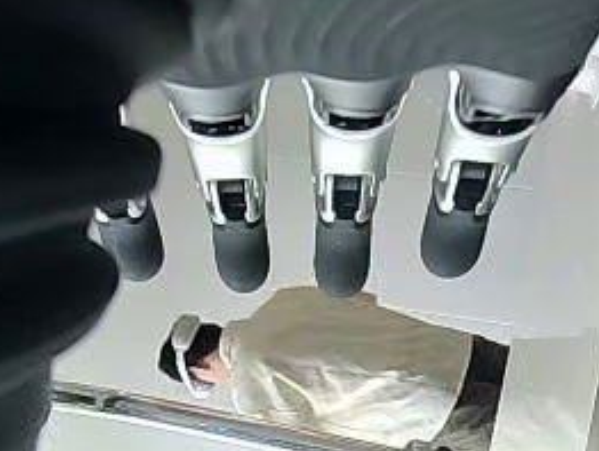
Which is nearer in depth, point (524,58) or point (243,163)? point (524,58)
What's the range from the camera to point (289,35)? about 3.3 inches
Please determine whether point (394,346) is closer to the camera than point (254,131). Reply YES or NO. NO
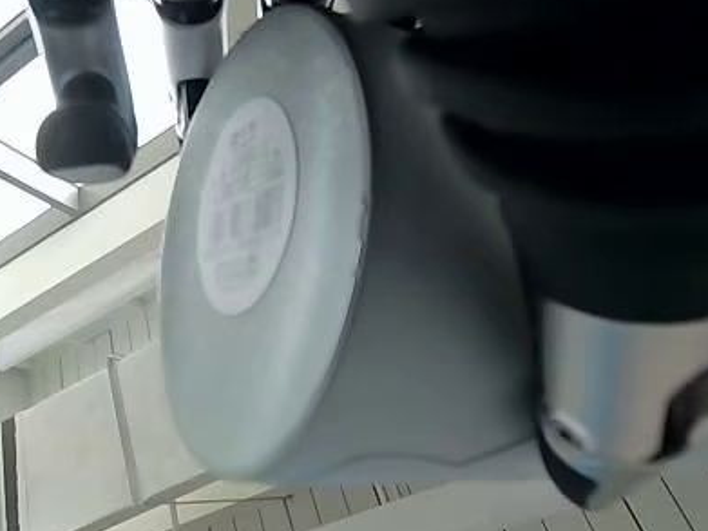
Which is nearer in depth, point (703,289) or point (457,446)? point (703,289)
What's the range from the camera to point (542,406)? about 3.6 inches
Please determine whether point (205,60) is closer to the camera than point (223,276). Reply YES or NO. NO
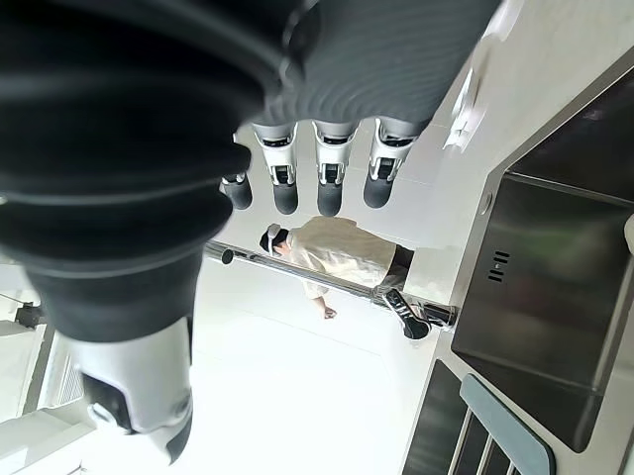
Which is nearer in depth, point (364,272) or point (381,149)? point (381,149)
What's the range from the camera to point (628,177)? about 13.7 inches
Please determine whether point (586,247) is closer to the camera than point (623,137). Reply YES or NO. NO
